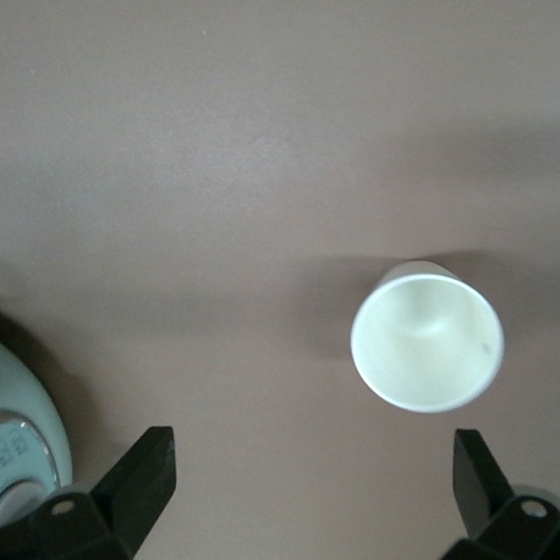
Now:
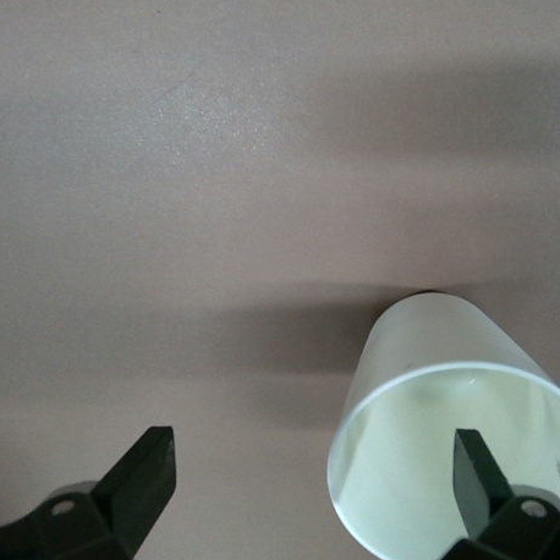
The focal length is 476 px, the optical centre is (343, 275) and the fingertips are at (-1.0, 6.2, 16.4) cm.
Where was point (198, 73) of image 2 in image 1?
[272, 129]
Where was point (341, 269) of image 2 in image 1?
[358, 247]
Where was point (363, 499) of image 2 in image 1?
[372, 364]
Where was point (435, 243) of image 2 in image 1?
[419, 229]
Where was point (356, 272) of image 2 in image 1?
[368, 248]
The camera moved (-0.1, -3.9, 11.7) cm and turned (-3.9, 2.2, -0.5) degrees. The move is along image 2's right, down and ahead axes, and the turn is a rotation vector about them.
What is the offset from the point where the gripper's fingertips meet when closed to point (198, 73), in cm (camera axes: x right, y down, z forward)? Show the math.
Same point in image 1: (272, 129)
Lens distortion: small
With the camera's turn undone = (272, 129) rotated by (3.9, -2.2, 0.5) degrees = (253, 91)
Parallax in x = 253 - 198 = 55 px
Pixels from centre = 253 - 343 = -90 px
Depth = (focal length * move right - pixels from centre * move ahead) / parallax = (476 * (-0.1) - (-90) * 11.7) / 55 = (-47.6 - (-1053)) / 55 = 1005.4 / 55 = 18.3 cm
Right of the camera = (x - centre x) * depth / focal length = (198 - 343) * 18.3 / 476 = -5.6 cm
Down from the camera = (y - centre y) * depth / focal length = (73 - 275) * 18.3 / 476 = -7.8 cm
Offset = (right, down, depth) - fingertips = (-5.6, -7.8, 18.3) - (-1.0, 6.2, 16.4) = (-4.6, -14.0, 1.9) cm
Is that point where the fingertips would close? no
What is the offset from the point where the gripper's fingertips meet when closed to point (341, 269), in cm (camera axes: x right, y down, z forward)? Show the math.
Same point in image 1: (358, 247)
Lens distortion: small
With the camera's turn undone = (358, 247) rotated by (3.9, -2.2, 0.5) degrees = (340, 214)
Parallax in y = 214 - 269 = -55 px
Pixels from centre = 214 - 275 = -61 px
Depth = (focal length * move down - pixels from centre * move ahead) / parallax = (476 * (-3.9) - (-61) * 11.7) / (-55) = (-1856.4 - (-713.7)) / (-55) = -1142.7 / (-55) = 20.8 cm
Right of the camera = (x - centre x) * depth / focal length = (341 - 343) * 20.8 / 476 = -0.1 cm
Down from the camera = (y - centre y) * depth / focal length = (269 - 275) * 20.8 / 476 = -0.3 cm
Offset = (right, down, depth) - fingertips = (-0.1, -0.3, 20.8) - (-1.0, 6.2, 16.4) = (0.9, -6.5, 4.4) cm
Is that point where the fingertips would close? no
